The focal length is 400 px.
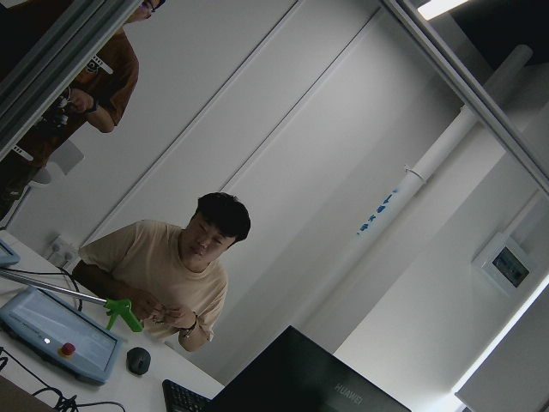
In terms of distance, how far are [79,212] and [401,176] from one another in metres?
2.162

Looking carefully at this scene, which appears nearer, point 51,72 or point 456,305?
point 51,72

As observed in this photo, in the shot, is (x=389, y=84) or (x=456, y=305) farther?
(x=389, y=84)

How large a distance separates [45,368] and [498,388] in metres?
2.273

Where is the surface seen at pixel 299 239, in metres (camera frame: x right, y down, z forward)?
(0.169, 0.246, 2.767)

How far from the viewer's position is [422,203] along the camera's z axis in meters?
2.468

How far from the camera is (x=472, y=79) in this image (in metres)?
0.724

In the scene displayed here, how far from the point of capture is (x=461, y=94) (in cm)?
74.1

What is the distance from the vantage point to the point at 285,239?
9.005 feet

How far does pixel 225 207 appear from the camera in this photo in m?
1.287

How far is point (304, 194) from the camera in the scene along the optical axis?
2.723 metres

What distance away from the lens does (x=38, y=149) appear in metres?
1.579

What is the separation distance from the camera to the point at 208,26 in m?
2.442

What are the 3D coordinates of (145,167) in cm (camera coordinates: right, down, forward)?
(-81.8, -23.2, 249.6)

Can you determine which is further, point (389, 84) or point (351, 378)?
point (389, 84)

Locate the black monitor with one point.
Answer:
[292,376]

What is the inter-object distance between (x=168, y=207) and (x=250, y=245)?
597mm

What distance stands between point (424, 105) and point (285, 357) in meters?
2.427
